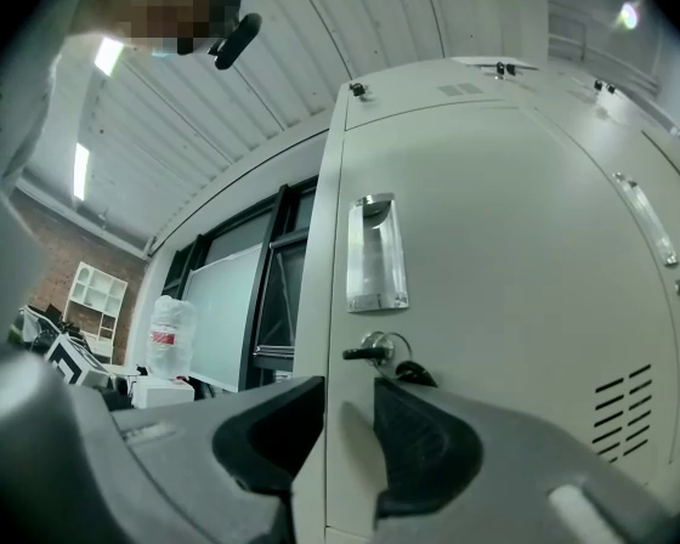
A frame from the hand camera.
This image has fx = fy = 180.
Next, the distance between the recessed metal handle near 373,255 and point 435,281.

0.050m.

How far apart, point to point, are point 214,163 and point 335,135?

2.290m.

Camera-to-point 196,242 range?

2.357m.

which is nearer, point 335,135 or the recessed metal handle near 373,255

The recessed metal handle near 373,255.

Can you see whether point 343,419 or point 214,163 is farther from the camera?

Point 214,163.

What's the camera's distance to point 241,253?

1.719m.

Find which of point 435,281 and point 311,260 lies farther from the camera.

Point 311,260.

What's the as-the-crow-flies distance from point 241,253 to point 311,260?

1.835m.

